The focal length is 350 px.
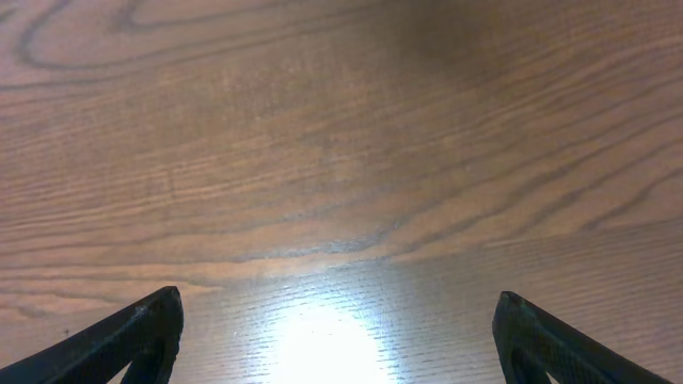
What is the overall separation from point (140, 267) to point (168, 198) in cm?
6.7

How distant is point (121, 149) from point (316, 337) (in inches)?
9.27

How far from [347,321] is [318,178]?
0.116m

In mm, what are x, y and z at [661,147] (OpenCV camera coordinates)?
(223, -30, 237)

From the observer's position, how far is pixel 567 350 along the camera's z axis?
0.234 feet

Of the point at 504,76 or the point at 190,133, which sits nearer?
the point at 504,76

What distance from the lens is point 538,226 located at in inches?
9.90

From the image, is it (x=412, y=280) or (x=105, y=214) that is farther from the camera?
(x=105, y=214)

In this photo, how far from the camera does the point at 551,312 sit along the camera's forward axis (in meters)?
0.251

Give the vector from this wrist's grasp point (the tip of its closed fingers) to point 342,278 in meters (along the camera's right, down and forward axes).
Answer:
(0.003, 0.036, 0.181)

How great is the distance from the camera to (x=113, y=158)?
0.306 metres

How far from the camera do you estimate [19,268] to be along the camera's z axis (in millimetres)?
325

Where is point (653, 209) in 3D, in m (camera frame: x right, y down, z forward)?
(0.220, 0.013, 0.239)

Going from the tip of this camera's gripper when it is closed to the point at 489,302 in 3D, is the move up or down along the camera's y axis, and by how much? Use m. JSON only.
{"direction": "down", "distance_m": 0.049}

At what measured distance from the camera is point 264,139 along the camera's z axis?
28.4cm

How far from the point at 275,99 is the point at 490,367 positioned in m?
0.266

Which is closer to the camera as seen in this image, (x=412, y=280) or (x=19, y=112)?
(x=412, y=280)

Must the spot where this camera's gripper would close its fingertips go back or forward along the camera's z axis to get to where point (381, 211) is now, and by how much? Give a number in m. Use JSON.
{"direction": "forward", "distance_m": 0.175}

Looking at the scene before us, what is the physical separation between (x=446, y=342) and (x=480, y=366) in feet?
0.099

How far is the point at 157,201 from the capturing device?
301 millimetres

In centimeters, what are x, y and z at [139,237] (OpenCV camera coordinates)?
(-17.6, 4.1, 30.4)

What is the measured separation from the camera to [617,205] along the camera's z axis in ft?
0.796

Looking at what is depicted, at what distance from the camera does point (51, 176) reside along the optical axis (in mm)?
317

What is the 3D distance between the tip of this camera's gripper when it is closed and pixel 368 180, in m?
0.183

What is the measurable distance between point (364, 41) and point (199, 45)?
14.0 centimetres
